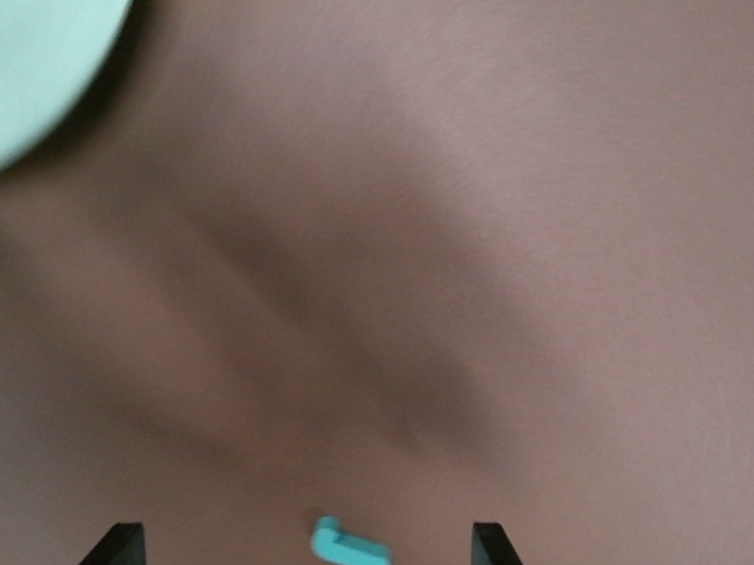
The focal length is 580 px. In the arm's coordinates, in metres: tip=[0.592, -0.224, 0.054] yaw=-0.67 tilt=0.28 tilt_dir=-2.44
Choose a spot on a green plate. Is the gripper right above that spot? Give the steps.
Green plate: at (3, 39)
Where the gripper would land: (326, 425)
Error right in the picture ≈ -0.096 m
Error up in the picture ≈ 0.138 m
Picture right, in the arm's axes = (cos(yaw), sin(yaw)) = (cos(-0.67), sin(-0.67)) = (0.784, -0.621)
Picture up, in the arm's axes = (-sin(yaw), cos(yaw)) = (0.621, 0.784)
Move = error right * picture right + error up * picture up = -0.096 * (0.784, -0.621) + 0.138 * (0.621, 0.784) = (0.010, 0.168) m
Target = tip + move = (0.592, -0.224) + (0.010, 0.168) = (0.602, -0.056) m
Distance to move = sqrt(0.010^2 + 0.168^2) = 0.168 m
Lined up (within 0.02 m)? 0.168 >= 0.02, so no
